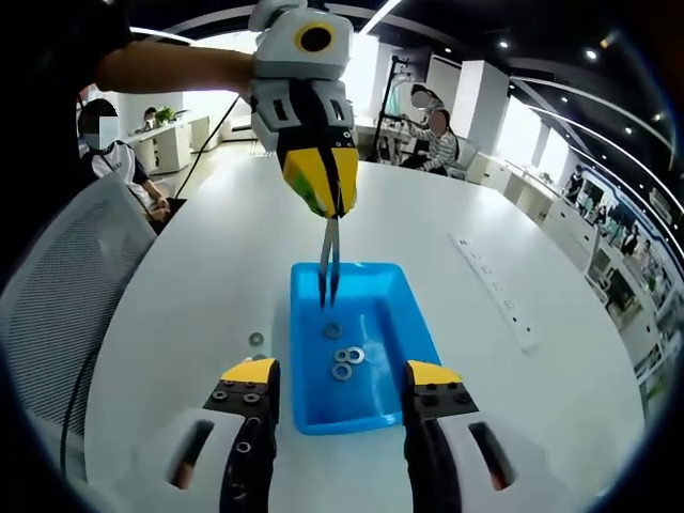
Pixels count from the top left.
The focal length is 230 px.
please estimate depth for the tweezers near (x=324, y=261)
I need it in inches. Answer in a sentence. In this image, the depth of the tweezers near (x=324, y=261) is roughly 6.7 inches.
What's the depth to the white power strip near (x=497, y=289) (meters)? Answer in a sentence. In this image, the depth of the white power strip near (x=497, y=289) is roughly 0.328 meters.
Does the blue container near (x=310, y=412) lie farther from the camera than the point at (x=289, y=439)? Yes.
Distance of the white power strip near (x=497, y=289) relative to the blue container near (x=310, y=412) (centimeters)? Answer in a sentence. The blue container near (x=310, y=412) and the white power strip near (x=497, y=289) sit about 35.1 centimeters from each other.
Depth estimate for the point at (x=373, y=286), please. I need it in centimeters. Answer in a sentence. The depth of the point at (x=373, y=286) is 26.6 centimeters.
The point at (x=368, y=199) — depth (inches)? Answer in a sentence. The point at (x=368, y=199) has a depth from the camera of 19.9 inches.
